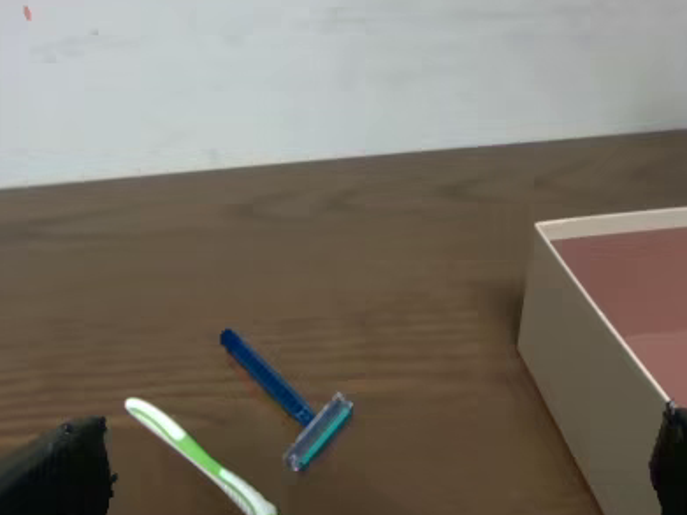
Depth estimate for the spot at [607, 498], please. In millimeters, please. 253
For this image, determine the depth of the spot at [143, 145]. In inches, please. 23.0
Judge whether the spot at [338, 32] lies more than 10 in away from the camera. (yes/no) yes
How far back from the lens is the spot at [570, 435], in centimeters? 28.7
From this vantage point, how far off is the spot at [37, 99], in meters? 0.549
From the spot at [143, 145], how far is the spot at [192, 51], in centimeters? 11.0
